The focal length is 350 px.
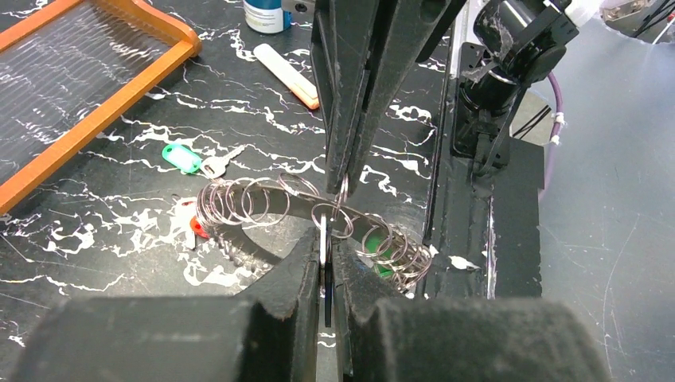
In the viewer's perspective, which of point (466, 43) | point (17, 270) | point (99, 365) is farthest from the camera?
point (466, 43)

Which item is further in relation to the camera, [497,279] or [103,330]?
[497,279]

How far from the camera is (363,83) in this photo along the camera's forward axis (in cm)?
12.6

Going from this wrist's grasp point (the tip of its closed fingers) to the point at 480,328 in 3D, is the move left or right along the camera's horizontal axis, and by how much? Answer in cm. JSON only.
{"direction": "right", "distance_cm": 1.6}

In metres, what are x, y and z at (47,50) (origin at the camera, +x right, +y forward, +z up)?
(-0.347, 0.416, 0.176)

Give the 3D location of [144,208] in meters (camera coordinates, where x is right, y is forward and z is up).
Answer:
(-0.186, 0.341, -0.014)

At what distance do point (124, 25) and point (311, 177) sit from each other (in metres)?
0.330

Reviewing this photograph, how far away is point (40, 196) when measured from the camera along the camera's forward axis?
33.7 centimetres

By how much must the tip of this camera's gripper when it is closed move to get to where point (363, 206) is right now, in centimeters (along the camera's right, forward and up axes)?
(3.6, 21.8, 0.5)

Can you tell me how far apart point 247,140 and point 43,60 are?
0.893 feet

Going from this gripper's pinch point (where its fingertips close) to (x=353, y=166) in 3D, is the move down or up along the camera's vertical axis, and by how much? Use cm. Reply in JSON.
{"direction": "up", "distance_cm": 2.9}

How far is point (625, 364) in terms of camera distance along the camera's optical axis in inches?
12.62

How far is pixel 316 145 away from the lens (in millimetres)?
396

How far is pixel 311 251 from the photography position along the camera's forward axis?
11.3cm

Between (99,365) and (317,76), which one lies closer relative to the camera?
(99,365)

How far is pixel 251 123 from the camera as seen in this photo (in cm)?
40.0

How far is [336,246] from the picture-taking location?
117 millimetres

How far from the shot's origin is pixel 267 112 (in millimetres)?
410

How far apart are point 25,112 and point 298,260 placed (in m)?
0.441

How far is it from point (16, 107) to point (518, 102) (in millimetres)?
557

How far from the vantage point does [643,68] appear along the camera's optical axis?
0.520 m

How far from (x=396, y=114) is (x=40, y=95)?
0.414 m

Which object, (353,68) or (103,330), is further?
(353,68)

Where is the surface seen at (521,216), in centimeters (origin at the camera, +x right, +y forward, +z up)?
(21.1, 38.0, -2.5)

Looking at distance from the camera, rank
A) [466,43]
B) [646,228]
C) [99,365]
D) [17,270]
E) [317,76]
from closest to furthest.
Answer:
[99,365]
[317,76]
[17,270]
[646,228]
[466,43]

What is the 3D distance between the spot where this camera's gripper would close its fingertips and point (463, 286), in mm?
245

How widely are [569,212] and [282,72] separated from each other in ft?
1.235
